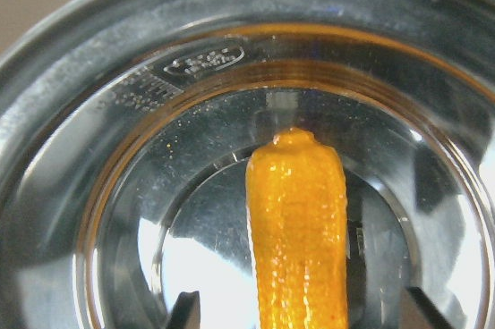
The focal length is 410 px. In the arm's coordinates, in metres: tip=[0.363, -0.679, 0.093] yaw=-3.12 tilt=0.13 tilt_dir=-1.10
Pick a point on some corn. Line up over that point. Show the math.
Corn: at (297, 247)
Where the gripper would land: (298, 289)
Offset right in the picture ≈ 0.000 m
Offset up in the picture ≈ 0.019 m
Picture right, in the arm's axes = (cos(yaw), sin(yaw)) = (cos(-3.12), sin(-3.12)) = (-1.000, -0.022)
Picture up, in the arm's axes = (-sin(yaw), cos(yaw)) = (0.022, -1.000)
Move = offset right × picture right + offset up × picture up = 0.000 × (-1.000, -0.022) + 0.019 × (0.022, -1.000) = (0.000, -0.019) m
Goal = tip + move = (0.363, -0.679) + (0.000, -0.019) = (0.363, -0.698) m
Distance to move = √(0.000² + (-0.019)²) = 0.019 m
Lined up before the move (within 0.02 m)? 0.019 < 0.02, so yes
